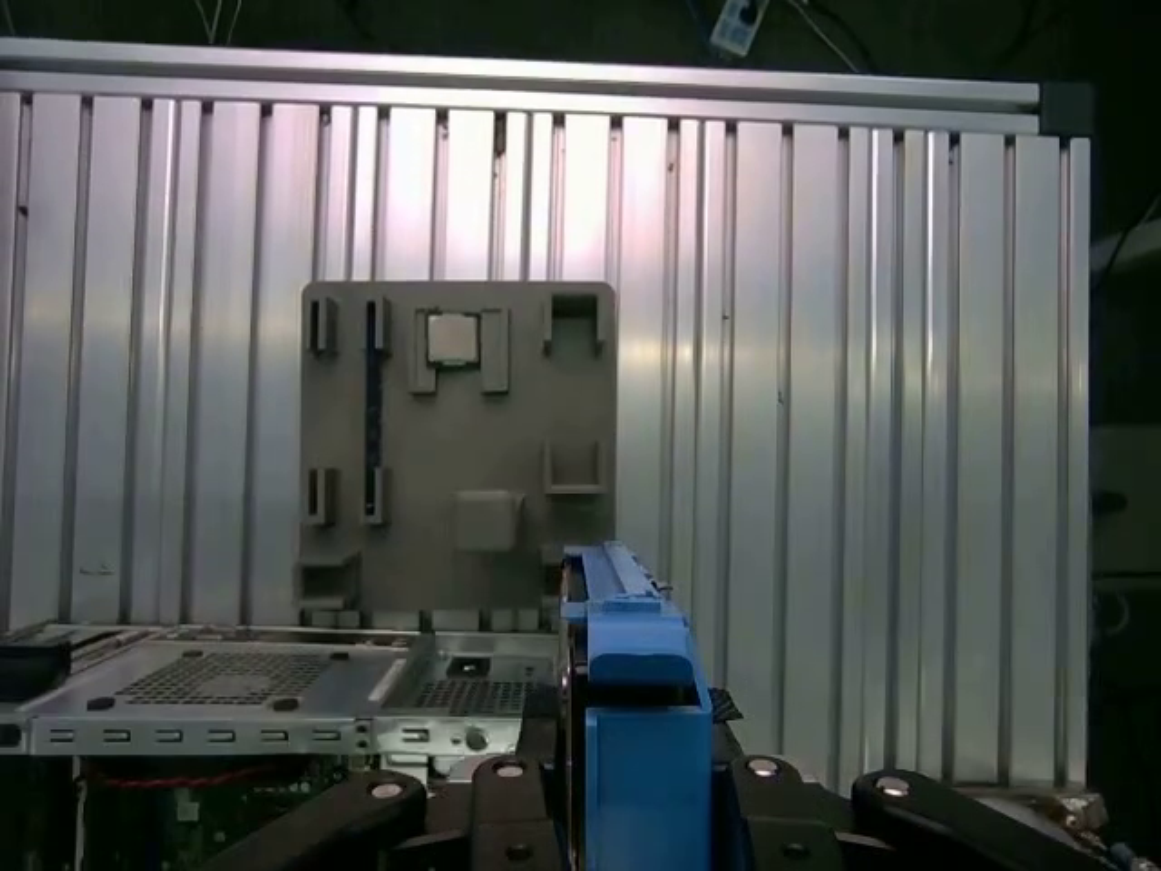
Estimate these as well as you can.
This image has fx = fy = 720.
Prompt: Of the blue strip and the small square chip, which one is farther from the camera?
1) the small square chip
2) the blue strip
Response: 1) the small square chip

